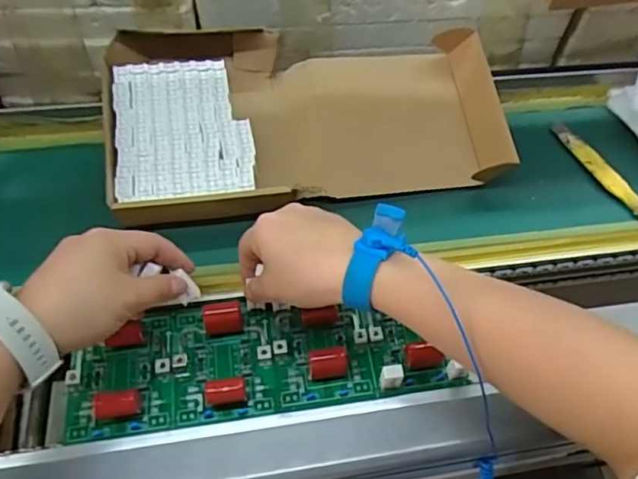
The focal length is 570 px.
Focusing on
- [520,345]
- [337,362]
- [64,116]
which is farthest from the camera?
[64,116]

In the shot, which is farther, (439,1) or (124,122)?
(439,1)

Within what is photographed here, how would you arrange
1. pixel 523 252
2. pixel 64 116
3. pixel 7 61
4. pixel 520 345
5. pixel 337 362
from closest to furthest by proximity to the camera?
pixel 520 345 < pixel 337 362 < pixel 523 252 < pixel 64 116 < pixel 7 61

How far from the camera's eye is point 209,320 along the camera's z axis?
43.0 centimetres

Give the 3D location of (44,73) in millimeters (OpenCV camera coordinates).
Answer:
(-304, -184, 654)

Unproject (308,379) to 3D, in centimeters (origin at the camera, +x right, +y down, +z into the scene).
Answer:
(-0.8, 10.4, 42.3)

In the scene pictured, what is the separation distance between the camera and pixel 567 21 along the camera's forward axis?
69.8 cm

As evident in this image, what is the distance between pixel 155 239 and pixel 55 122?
211 mm

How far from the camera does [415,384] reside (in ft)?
1.381

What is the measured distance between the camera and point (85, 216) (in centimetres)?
62.1

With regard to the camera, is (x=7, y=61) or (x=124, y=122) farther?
(x=7, y=61)

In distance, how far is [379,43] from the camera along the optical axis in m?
0.678

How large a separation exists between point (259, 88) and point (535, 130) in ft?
0.904

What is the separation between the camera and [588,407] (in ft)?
0.996

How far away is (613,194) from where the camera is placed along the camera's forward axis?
0.504m

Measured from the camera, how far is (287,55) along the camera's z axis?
67.3 centimetres

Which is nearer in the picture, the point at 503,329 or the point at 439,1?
the point at 503,329

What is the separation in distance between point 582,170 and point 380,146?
0.639ft

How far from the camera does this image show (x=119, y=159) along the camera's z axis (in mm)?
482

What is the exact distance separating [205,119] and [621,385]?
0.379m

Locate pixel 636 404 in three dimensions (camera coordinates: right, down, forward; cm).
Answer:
(16.8, 8.7, 28.9)

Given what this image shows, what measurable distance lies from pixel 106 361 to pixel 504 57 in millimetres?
584

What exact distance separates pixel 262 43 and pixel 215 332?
286 millimetres
